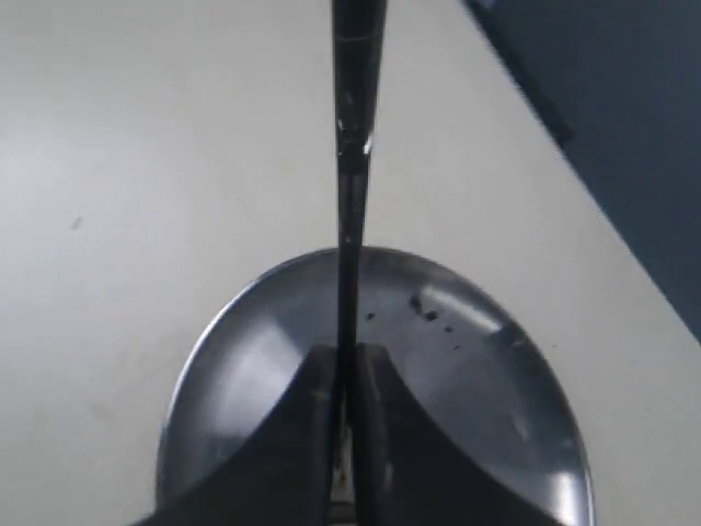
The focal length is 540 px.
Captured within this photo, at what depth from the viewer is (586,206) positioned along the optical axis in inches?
20.15

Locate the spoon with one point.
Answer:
[351,175]

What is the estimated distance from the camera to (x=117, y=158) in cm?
36.6

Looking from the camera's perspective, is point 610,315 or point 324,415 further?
point 610,315

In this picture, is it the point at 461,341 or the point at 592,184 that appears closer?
the point at 461,341

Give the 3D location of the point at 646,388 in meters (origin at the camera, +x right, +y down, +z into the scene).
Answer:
(0.232, 0.115, 0.425)

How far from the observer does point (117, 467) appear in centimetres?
28.3

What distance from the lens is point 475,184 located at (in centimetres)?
47.5

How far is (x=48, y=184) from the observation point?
0.340m

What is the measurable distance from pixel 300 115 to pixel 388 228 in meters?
0.118

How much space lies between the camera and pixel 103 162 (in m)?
0.360

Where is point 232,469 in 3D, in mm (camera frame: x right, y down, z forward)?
(-15, 30, 71)

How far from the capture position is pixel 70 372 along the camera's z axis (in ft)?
0.976

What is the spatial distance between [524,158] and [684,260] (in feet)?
1.348

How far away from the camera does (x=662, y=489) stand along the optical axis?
0.381 metres

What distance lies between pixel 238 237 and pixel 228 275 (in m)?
0.030

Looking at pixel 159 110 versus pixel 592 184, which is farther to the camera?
pixel 592 184

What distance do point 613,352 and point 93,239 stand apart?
39.2cm
